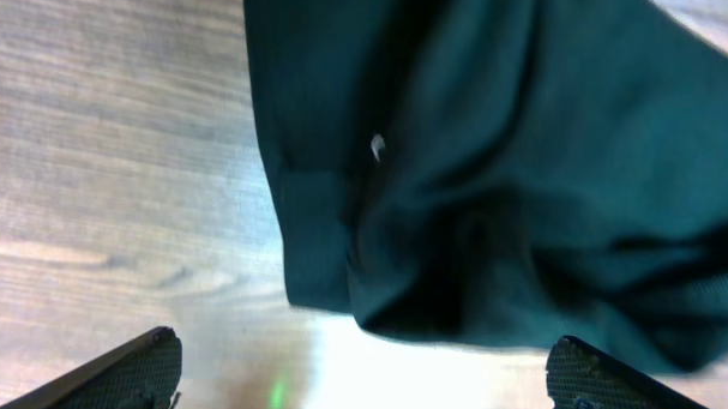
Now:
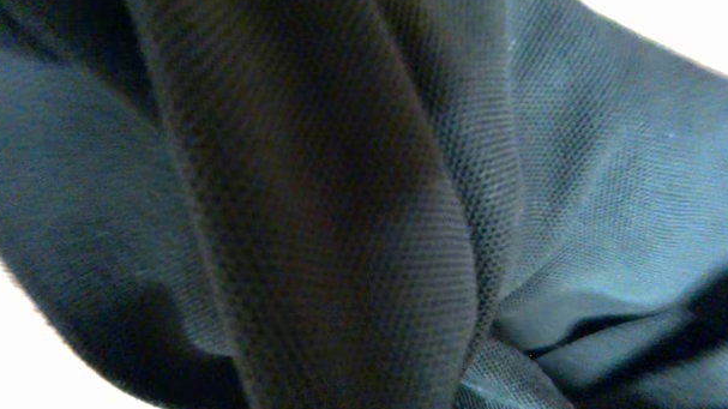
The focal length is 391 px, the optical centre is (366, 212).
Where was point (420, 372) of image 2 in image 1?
moved
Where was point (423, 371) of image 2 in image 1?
moved
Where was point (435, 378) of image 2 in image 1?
moved
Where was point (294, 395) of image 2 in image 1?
on the gripper
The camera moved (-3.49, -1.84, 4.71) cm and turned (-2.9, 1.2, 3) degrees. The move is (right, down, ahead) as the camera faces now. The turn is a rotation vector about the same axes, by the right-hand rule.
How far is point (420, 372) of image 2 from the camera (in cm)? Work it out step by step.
Match in image 1: it moved, so can't triangulate
Depth by eye ≈ 6.3 cm
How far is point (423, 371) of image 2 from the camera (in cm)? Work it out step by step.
Match in image 1: it moved, so can't triangulate
Depth by eye ≈ 6.3 cm
